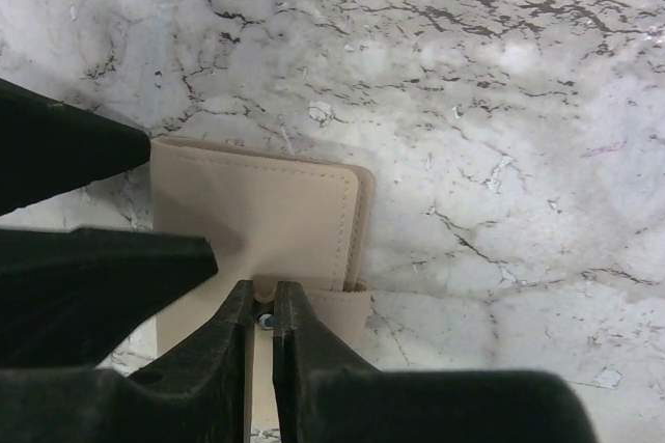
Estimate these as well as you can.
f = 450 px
the card holder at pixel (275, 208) horizontal offset from tool tip - Right 0.1 inches.
remaining stroke from the jaw tips to the card holder - 0.9 inches.
